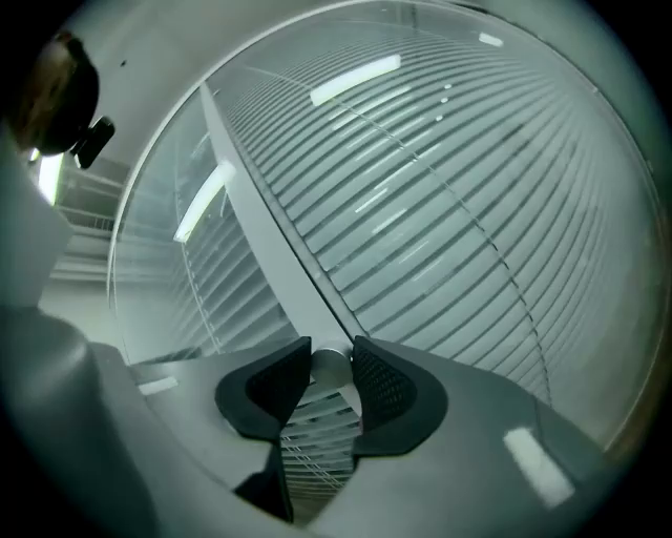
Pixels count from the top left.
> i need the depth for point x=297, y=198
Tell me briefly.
Maybe 6.2 inches.
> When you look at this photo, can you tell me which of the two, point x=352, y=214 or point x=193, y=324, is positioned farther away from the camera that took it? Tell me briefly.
I'd go with point x=193, y=324.
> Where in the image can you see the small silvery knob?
x=328, y=368
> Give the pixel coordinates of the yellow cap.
I don't see the yellow cap anywhere in the frame.
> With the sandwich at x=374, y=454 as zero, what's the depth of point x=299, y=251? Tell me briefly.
I can't see the sandwich here.
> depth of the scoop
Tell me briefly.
I can't tell, because I don't see any scoop.
